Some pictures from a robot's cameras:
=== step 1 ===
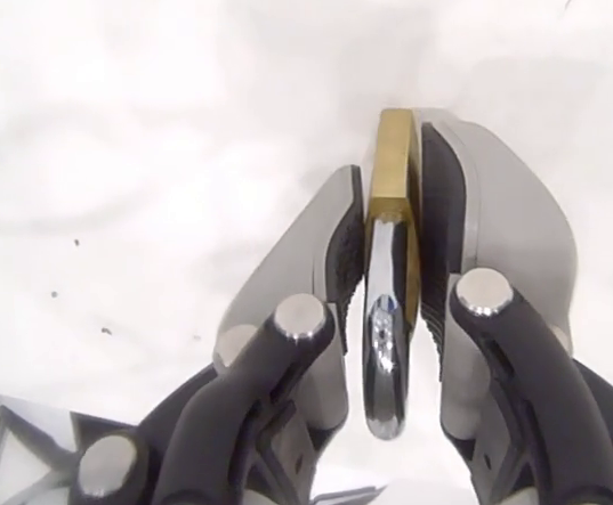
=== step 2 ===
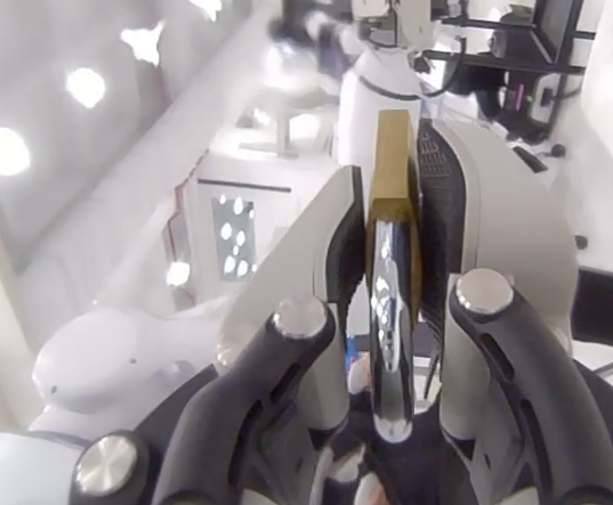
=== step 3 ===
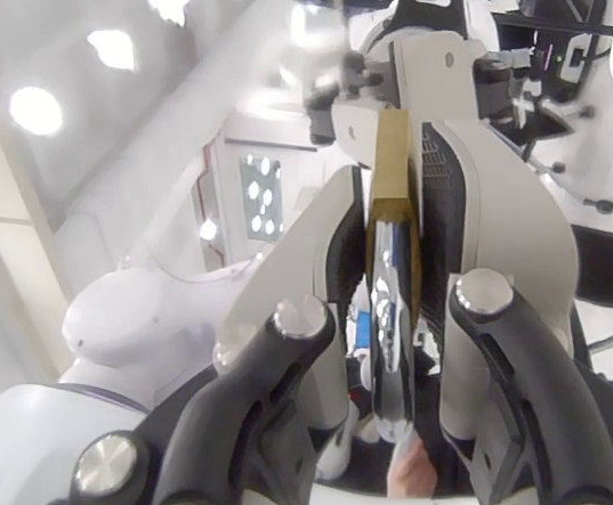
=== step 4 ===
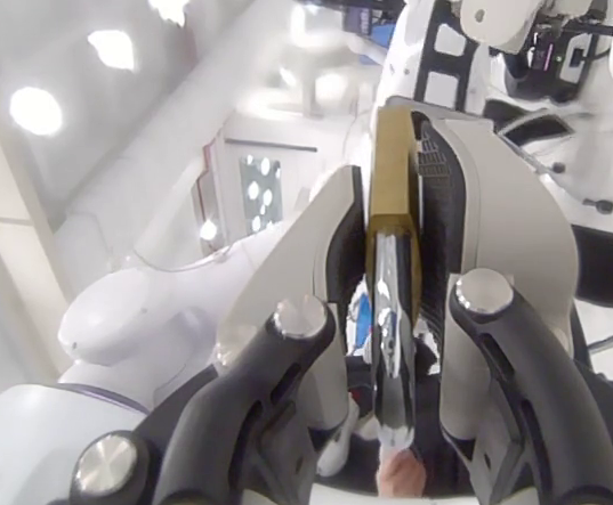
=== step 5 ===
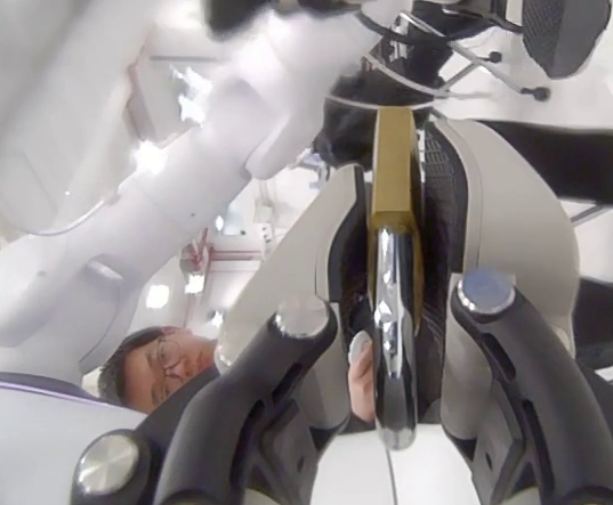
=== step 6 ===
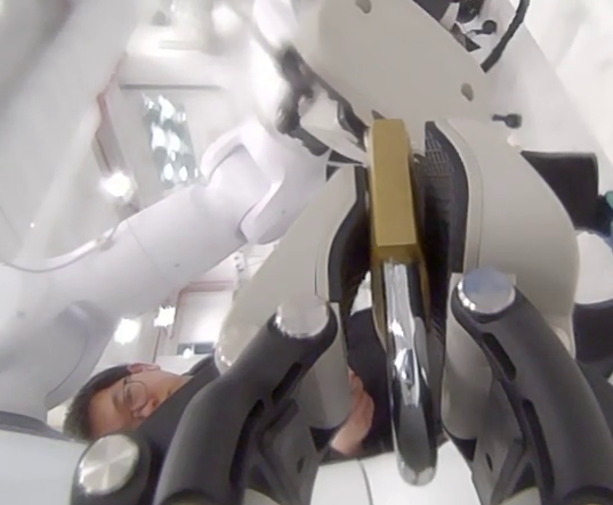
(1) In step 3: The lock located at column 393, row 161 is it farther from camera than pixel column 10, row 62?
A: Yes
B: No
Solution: B
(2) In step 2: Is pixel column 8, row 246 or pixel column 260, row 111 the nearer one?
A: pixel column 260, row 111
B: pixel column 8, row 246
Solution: B
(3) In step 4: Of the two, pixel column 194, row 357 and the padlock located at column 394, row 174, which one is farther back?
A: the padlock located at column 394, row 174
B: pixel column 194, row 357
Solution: B
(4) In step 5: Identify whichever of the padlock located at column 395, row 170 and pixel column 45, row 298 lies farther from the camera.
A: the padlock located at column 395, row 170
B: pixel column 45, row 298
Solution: B
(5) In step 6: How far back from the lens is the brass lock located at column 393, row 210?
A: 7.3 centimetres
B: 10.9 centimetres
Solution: B
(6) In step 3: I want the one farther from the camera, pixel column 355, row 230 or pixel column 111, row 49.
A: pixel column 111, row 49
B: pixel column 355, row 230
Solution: A
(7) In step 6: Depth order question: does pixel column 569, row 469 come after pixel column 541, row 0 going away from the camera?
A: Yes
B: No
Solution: B
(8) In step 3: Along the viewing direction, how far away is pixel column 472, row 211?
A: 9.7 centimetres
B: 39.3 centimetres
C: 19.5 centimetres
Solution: A
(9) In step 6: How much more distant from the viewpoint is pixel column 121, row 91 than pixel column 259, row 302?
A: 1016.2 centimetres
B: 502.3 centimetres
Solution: B
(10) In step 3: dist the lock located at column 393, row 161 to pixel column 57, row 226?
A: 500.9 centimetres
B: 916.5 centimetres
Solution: A
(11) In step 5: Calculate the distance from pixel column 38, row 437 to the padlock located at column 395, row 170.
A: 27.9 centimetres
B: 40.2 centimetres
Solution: B
